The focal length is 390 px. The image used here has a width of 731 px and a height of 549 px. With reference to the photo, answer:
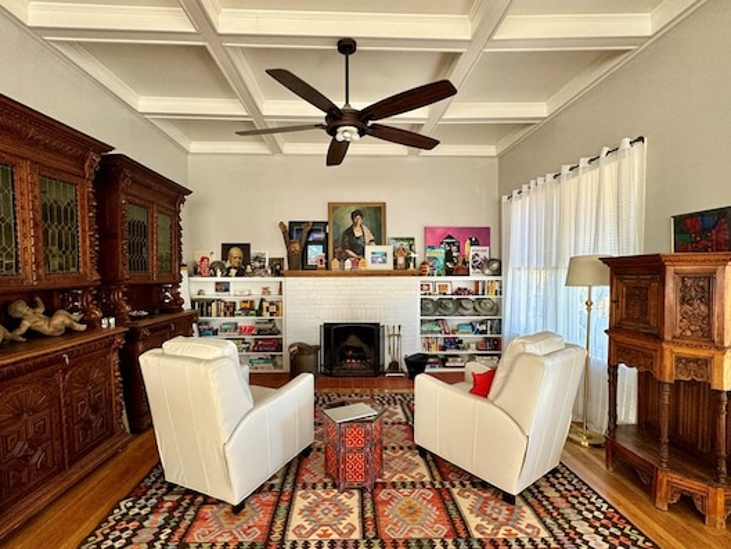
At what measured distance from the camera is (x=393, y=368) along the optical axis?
531 cm

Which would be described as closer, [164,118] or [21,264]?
[21,264]

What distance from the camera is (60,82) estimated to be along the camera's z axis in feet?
9.89

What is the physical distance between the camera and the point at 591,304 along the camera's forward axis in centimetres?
328

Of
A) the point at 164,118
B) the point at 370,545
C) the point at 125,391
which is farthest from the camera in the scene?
the point at 164,118

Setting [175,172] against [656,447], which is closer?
[656,447]

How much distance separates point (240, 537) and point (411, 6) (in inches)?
135

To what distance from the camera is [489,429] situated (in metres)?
2.38

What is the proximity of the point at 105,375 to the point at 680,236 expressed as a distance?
4188mm

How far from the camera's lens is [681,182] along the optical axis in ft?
8.58

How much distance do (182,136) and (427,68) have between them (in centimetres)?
330

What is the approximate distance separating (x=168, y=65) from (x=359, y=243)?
3054 mm

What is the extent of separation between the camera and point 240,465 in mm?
2196

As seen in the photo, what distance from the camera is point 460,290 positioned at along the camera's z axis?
558cm

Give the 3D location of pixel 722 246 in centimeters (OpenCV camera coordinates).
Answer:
(208, -16, 233)

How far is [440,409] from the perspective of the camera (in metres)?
2.70

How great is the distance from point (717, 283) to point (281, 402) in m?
2.60

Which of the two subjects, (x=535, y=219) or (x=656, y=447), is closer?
(x=656, y=447)

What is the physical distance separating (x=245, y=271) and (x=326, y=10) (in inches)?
138

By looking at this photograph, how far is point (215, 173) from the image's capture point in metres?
5.42

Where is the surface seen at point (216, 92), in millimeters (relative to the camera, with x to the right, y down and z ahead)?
(-1495, -1819, 3882)

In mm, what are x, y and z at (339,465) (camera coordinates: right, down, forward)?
(-169, 1234, 2496)

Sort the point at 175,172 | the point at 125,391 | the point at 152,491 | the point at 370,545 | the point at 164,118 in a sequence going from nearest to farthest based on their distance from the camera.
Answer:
1. the point at 370,545
2. the point at 152,491
3. the point at 125,391
4. the point at 164,118
5. the point at 175,172
